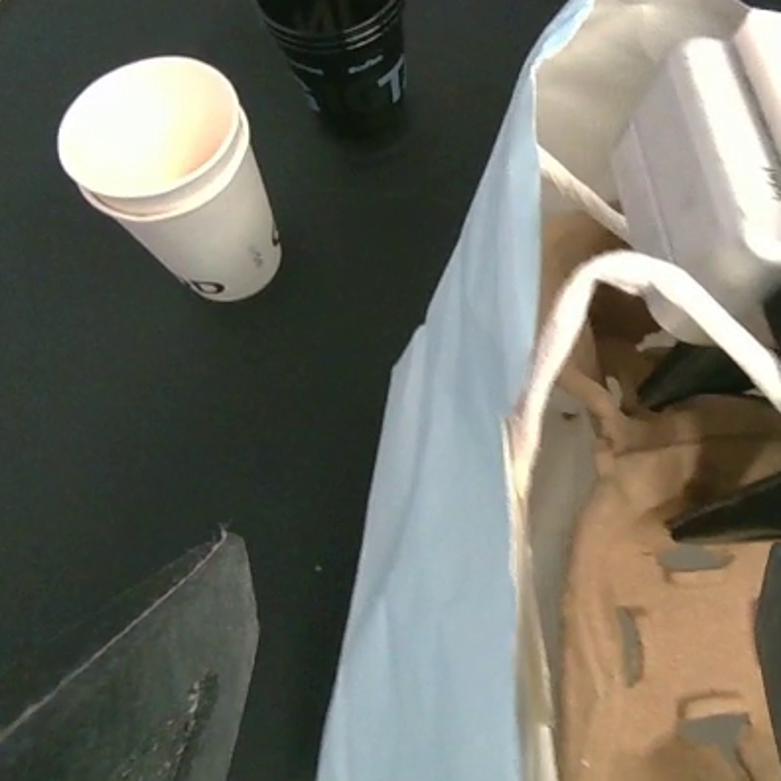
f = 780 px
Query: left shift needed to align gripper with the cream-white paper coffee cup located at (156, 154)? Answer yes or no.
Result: Yes.
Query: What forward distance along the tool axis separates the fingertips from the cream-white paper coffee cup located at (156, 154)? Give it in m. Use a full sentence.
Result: Looking down the gripper's axis, the fingertips are behind the cream-white paper coffee cup located at (156, 154) by 0.324 m.
